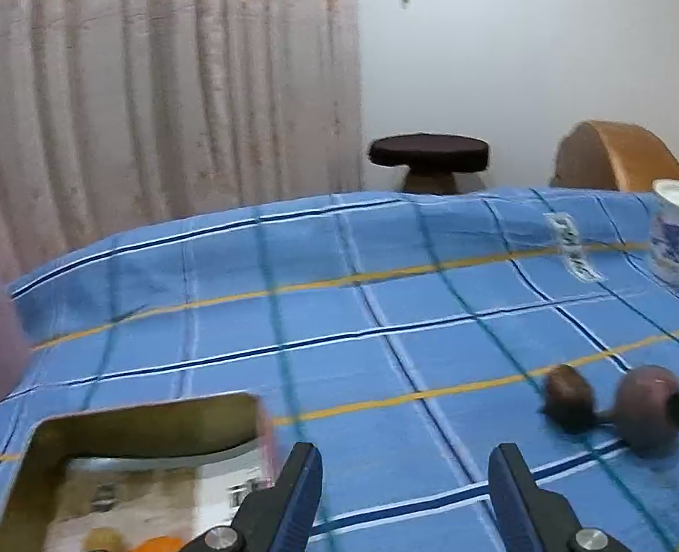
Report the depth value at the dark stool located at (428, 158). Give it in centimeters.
It's 204.4 centimetres away.
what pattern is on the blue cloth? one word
Plaid
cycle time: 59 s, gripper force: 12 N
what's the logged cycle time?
The logged cycle time is 59 s.
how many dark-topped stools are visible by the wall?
Just one
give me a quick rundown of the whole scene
A blue cloth with crossing lines covers the surface in front of the gripper, with an open tin or tray at lower left and some dark rounded objects at right. Behind it are a pale curtain, a white wall, a dark-topped stool and a curved tan object.
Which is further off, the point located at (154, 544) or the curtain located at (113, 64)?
The curtain, I'd say.
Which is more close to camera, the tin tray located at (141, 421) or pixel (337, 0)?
The tin tray located at (141, 421) sits closer.
